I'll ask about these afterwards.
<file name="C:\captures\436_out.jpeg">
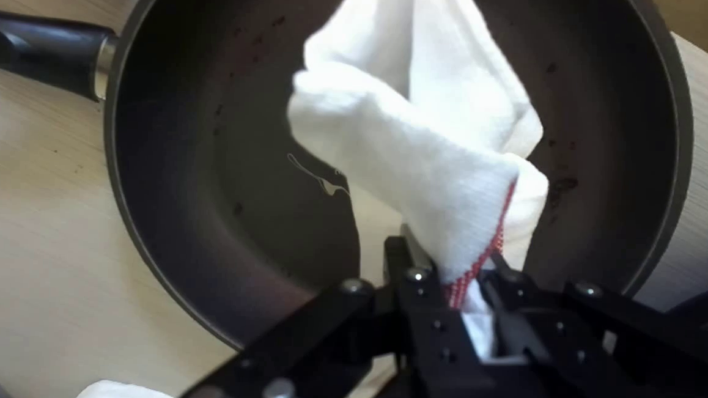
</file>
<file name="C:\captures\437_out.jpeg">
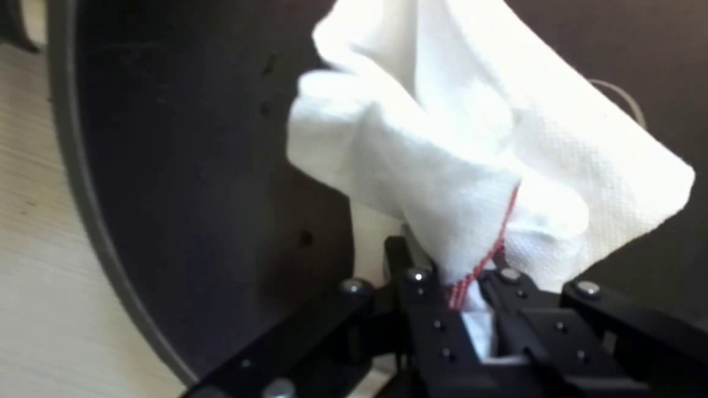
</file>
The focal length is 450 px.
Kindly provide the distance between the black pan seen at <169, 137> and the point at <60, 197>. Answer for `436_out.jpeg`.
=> 12.6 cm.
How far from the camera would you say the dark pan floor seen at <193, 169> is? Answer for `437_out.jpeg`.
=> 16.7 cm.
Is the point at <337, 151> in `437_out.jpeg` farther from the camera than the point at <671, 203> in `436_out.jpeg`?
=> No.
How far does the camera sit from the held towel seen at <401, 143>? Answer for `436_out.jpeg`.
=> 13.3 cm.
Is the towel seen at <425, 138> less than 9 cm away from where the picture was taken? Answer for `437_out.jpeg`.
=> No.
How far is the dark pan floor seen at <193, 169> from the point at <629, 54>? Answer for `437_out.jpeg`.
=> 15.8 cm.
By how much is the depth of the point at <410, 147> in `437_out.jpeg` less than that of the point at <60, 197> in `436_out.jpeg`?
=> 21.1 cm.
